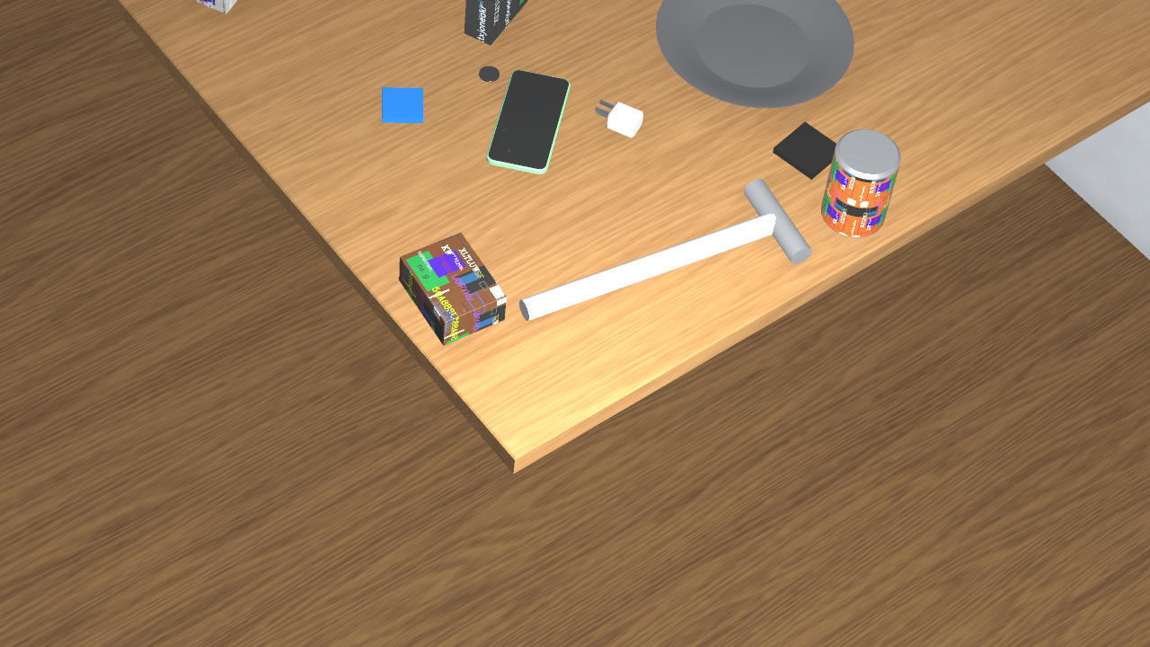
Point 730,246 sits 2.8 meters from the camera.
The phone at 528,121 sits 2.9 meters from the camera.
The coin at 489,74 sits 2.9 meters from the camera.
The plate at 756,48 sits 3.0 meters from the camera.
